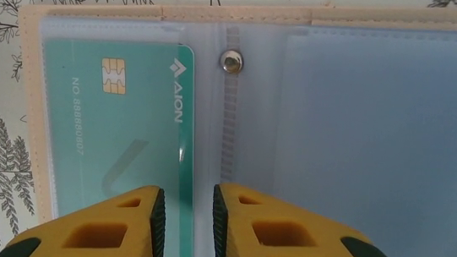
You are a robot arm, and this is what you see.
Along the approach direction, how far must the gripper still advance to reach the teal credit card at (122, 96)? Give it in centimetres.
2.4
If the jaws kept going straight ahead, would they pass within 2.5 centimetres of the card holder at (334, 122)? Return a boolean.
false
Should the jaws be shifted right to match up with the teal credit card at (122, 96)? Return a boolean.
false
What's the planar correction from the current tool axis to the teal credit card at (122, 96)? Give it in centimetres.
2.1 left, 2.0 up
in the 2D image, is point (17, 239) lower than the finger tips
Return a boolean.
true
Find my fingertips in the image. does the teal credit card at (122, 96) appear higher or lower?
higher
